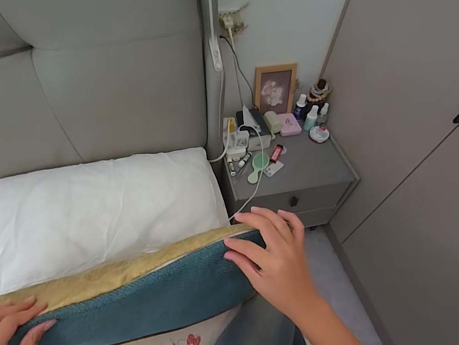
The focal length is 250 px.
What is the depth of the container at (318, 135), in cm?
95.2
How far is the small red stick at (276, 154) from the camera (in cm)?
89.8
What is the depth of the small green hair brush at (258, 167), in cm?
84.6
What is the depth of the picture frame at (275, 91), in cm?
94.2
